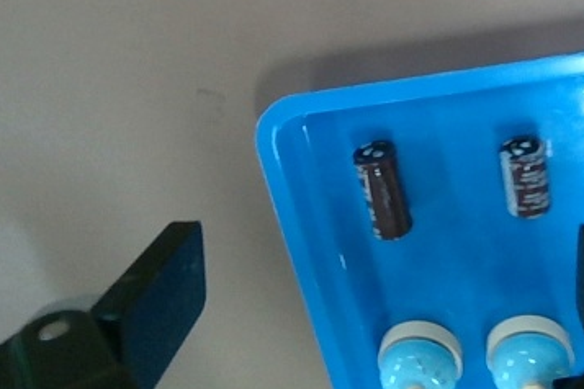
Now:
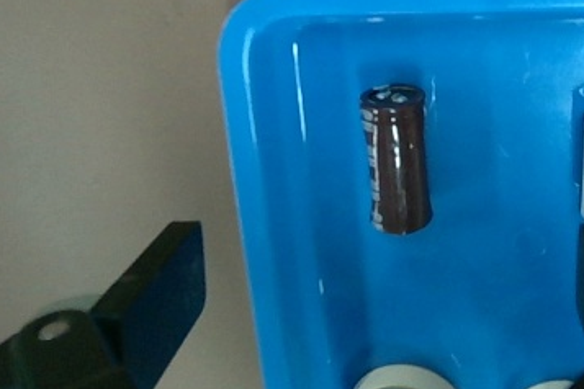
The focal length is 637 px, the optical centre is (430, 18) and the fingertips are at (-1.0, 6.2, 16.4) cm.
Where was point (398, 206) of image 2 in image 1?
[389, 223]
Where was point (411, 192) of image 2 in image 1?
[396, 212]
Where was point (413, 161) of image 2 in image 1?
[395, 192]
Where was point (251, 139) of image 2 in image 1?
[286, 196]
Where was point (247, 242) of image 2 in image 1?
[295, 260]
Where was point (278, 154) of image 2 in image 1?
[306, 200]
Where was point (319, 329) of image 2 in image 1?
[352, 307]
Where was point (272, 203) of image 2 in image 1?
[306, 233]
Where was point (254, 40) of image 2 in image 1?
[278, 132]
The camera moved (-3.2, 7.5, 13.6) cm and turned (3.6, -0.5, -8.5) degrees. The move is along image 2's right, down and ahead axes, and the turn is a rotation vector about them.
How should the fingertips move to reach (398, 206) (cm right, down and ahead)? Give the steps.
In image 1: (389, 223)
Lens distortion: small
Corrected for the turn = (389, 223) rotated by (-3.6, 0.5, 8.5) degrees = (360, 260)
Parallax in y = 260 - 206 = 54 px
Pixels from centre = 260 - 18 = 242 px
Depth = (focal length * move down - pixels from centre * move ahead) / parallax = (637 * 7.5 - 242 * 13.6) / 54 = (4777.5 - 3291.2) / 54 = 1486.3 / 54 = 27.5 cm
Right of the camera = (x - centre x) * depth / focal length = (398 - 430) * 27.5 / 637 = -1.4 cm
Down from the camera = (y - centre y) * depth / focal length = (206 - 18) * 27.5 / 637 = 8.1 cm
From the fingertips = (right, down, depth) - fingertips = (-1.4, 8.1, 27.5) - (-1.0, 6.2, 16.4) = (-0.4, 1.9, 11.1) cm
Between the fingers? no
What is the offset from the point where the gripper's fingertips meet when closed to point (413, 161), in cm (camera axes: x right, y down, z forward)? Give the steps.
In image 1: (395, 192)
Lens distortion: small
Corrected for the turn = (395, 192) rotated by (-3.6, 0.5, 8.5) degrees = (371, 229)
Parallax in y = 229 - 161 = 68 px
Pixels from centre = 229 - 18 = 211 px
Depth = (focal length * move down - pixels from centre * move ahead) / parallax = (637 * 7.5 - 211 * 13.6) / 68 = (4777.5 - 2869.6) / 68 = 1907.9 / 68 = 28.1 cm
Right of the camera = (x - centre x) * depth / focal length = (413 - 430) * 28.1 / 637 = -0.7 cm
Down from the camera = (y - centre y) * depth / focal length = (161 - 18) * 28.1 / 637 = 6.3 cm
From the fingertips = (right, down, depth) - fingertips = (-0.7, 6.3, 28.1) - (-1.0, 6.2, 16.4) = (0.3, 0.1, 11.7) cm
Between the fingers? no
